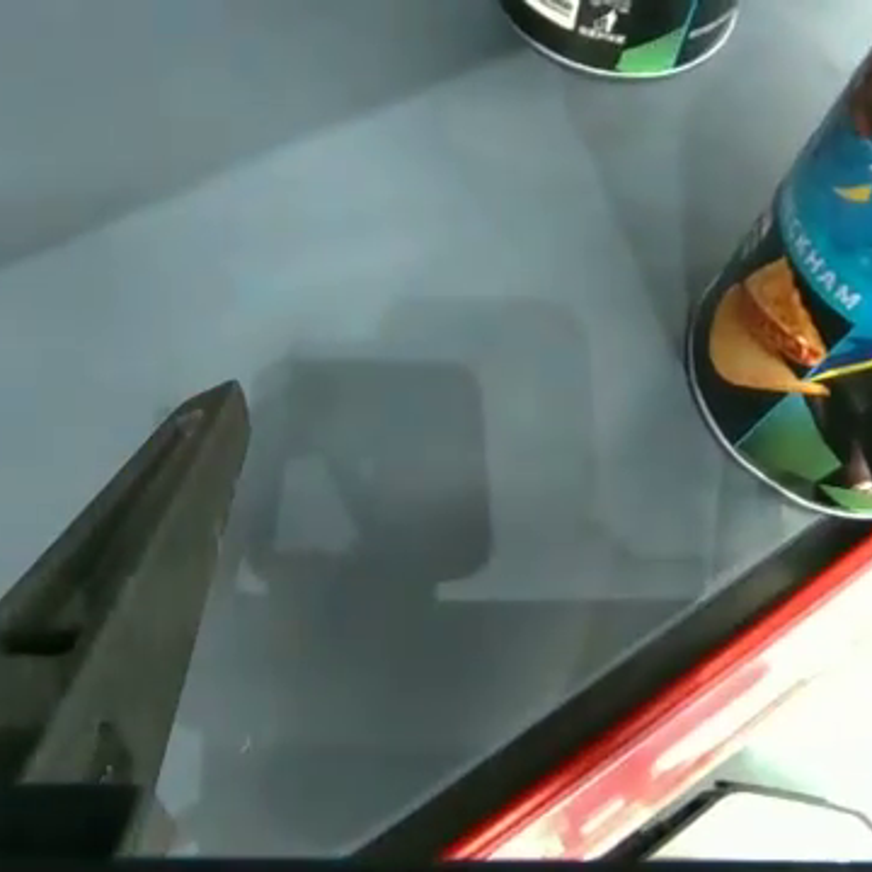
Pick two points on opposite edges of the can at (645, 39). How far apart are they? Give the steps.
Real span ≈ 5.2 cm
Edge pixels: (526, 39), (725, 39)
Apparent span = 725 - 526 = 199 px
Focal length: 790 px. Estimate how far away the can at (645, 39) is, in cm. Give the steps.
Depth = focal length · real span / apparent span = 790 · 5.2 / 199 = 20.6 cm
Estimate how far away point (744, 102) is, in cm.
21.1
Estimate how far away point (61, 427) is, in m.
0.161
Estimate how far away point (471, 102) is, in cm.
20.3
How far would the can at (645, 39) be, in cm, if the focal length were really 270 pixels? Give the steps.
Depth = focal length · real span / apparent span = 270 · 5.2 / 199 = 7.1 cm
